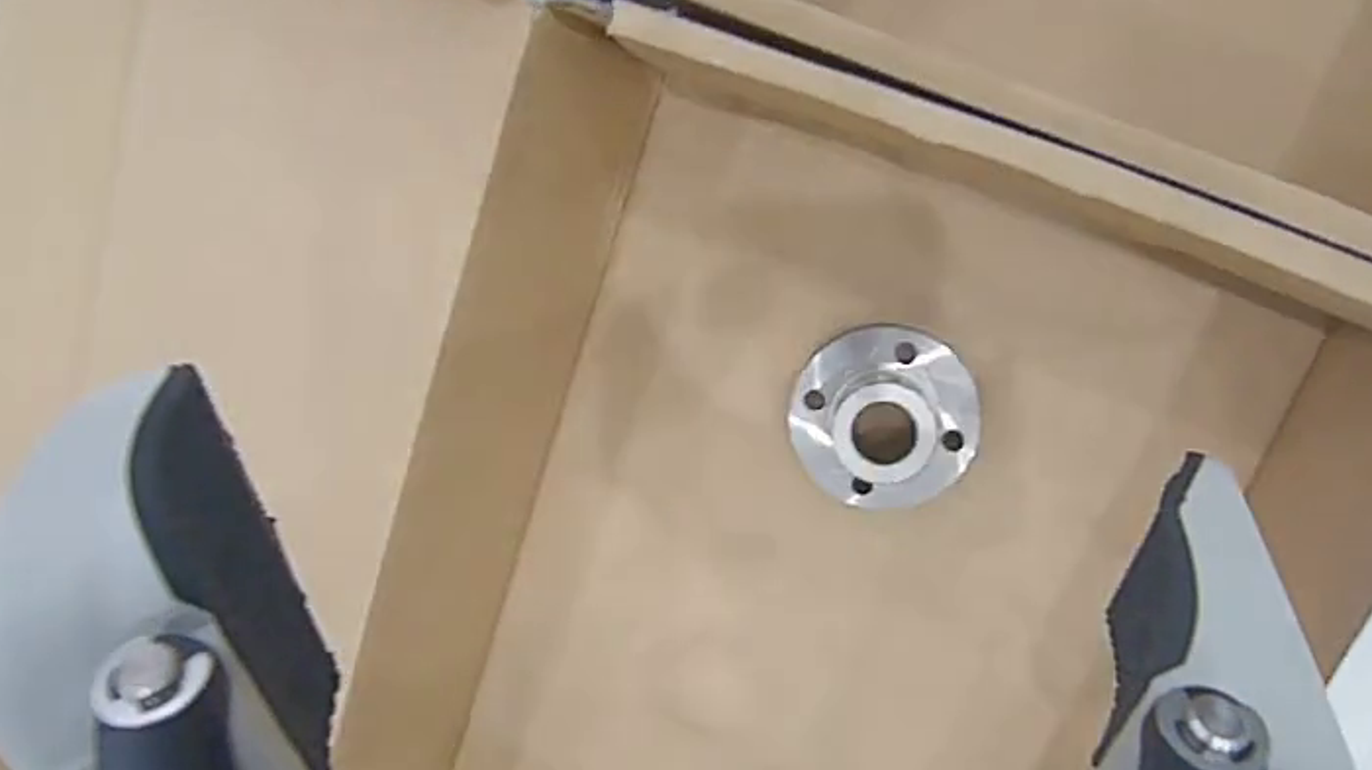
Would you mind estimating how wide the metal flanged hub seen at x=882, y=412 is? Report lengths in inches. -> approximately 2.2 in
